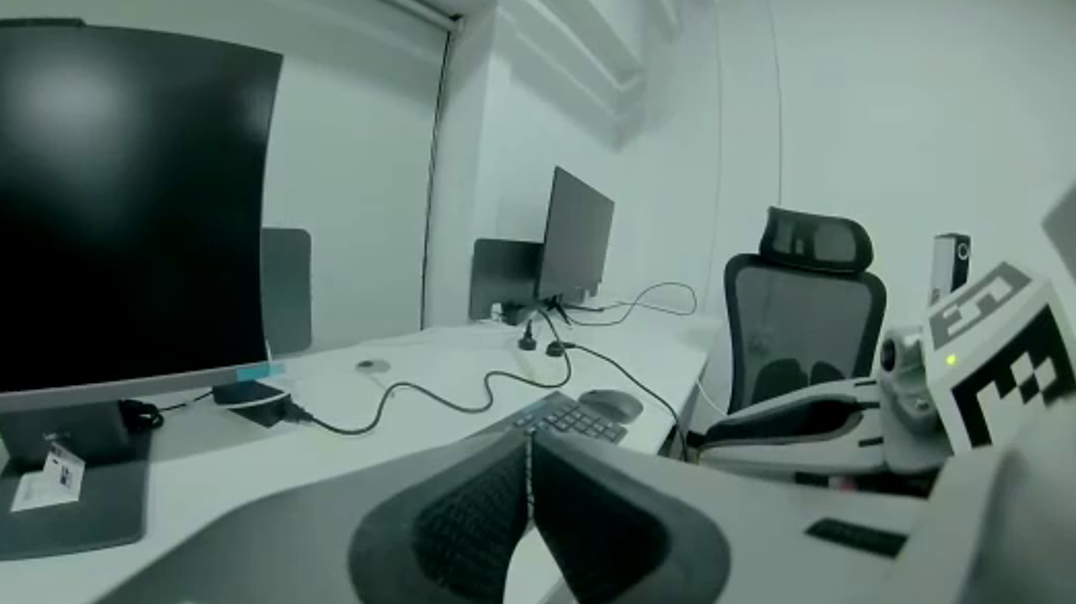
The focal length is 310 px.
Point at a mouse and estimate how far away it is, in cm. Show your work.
Position in the image: (613, 405)
Opposite edges: (589, 391), (637, 415)
Apparent size = √((637 - 589)² + (415 - 391)²) = 54 px
Real size ≈ 8.6 cm
Depth = focal length · real size / apparent size = 310 · 8.6 / 54 = 49.4 cm
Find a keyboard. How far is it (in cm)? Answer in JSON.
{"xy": [553, 413], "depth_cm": 42.9}
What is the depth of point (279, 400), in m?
0.347
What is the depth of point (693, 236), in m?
1.439
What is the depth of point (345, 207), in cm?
80.0
